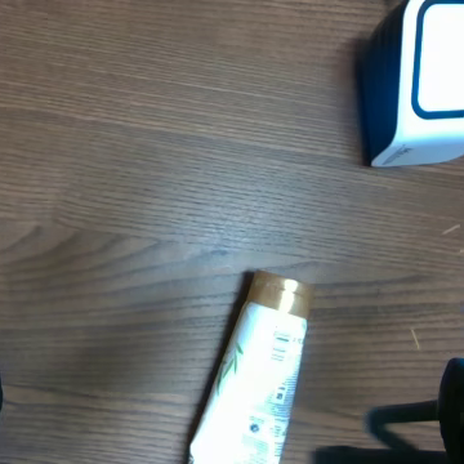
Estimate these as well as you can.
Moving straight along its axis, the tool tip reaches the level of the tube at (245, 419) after 0.14m.
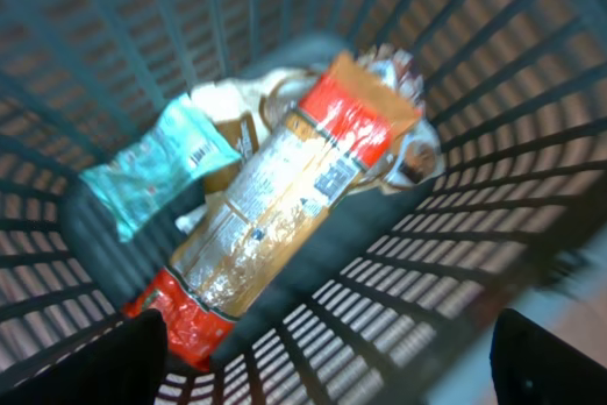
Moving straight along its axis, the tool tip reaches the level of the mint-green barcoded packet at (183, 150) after 0.26m.
